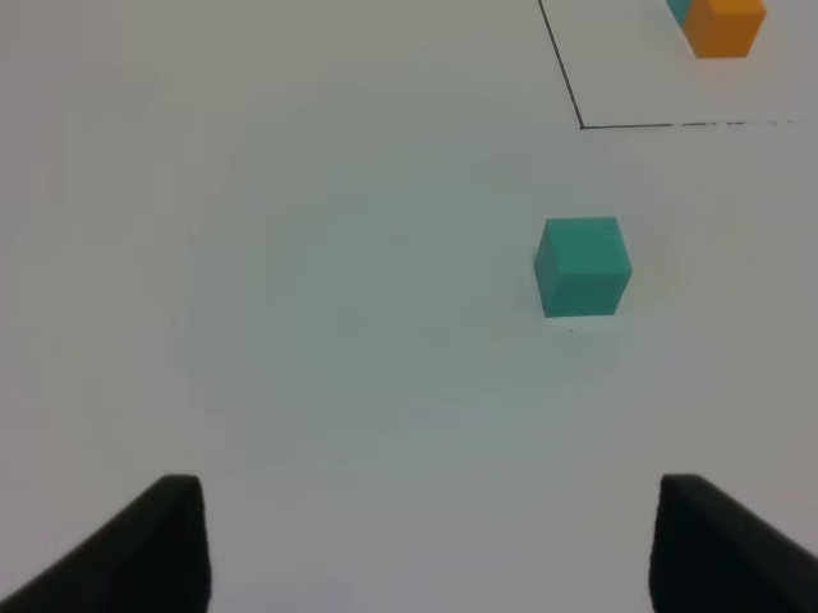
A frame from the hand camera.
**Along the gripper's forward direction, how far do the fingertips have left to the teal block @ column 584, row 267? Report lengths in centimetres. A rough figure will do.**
28 centimetres.

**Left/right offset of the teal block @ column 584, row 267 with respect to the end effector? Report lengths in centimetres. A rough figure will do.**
Best guess: 9 centimetres right.

